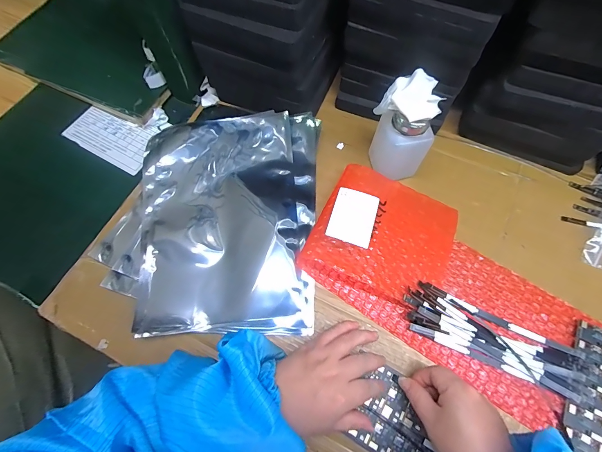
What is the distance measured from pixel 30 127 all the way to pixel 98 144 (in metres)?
0.199

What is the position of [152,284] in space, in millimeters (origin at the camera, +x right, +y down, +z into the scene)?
(-173, 68, 347)

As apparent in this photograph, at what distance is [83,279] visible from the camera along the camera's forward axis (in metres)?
0.363

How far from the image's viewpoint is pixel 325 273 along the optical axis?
14.20 inches

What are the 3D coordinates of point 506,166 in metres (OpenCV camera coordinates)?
(0.283, -0.081, 0.410)

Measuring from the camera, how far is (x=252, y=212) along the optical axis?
1.249ft

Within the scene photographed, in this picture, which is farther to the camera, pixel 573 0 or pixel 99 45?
pixel 99 45

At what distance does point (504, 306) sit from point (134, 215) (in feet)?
1.530

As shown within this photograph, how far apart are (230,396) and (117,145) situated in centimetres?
40.6

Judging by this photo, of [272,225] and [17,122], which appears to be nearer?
[272,225]

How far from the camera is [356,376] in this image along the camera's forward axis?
0.287 meters

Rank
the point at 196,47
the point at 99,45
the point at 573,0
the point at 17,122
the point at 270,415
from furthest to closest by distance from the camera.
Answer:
the point at 99,45, the point at 17,122, the point at 196,47, the point at 573,0, the point at 270,415

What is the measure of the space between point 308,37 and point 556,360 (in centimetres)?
44.7

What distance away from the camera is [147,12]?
349 millimetres

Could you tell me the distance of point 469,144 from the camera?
422 mm

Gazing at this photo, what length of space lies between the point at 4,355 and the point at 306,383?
49.7cm

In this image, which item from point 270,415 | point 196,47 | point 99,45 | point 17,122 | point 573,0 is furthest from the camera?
point 99,45

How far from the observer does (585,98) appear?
313 mm

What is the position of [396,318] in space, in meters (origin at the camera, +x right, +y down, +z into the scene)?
(0.108, 0.105, 0.340)

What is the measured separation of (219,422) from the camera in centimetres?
22.9

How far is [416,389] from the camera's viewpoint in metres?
0.287

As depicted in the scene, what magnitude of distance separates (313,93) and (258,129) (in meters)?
0.095

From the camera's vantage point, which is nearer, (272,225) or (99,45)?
(272,225)
